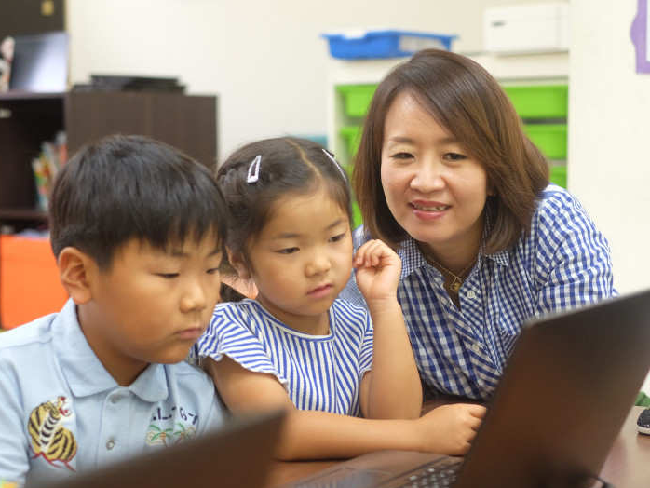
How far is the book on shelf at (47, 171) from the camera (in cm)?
435.2
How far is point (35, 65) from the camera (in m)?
4.34
